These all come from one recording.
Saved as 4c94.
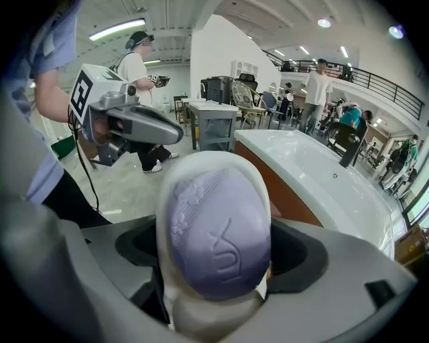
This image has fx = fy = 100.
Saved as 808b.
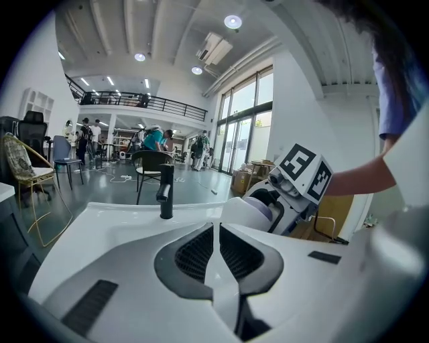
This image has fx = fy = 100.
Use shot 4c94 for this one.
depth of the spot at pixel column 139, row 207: 90.5 centimeters.
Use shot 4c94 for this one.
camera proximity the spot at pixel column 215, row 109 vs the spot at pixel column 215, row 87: The spot at pixel column 215, row 109.
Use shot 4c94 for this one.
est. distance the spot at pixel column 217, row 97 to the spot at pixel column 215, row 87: 26.7 centimeters.
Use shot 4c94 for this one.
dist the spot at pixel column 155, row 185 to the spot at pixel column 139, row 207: 33.8 centimeters.
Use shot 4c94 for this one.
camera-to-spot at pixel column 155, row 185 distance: 115.6 centimeters.
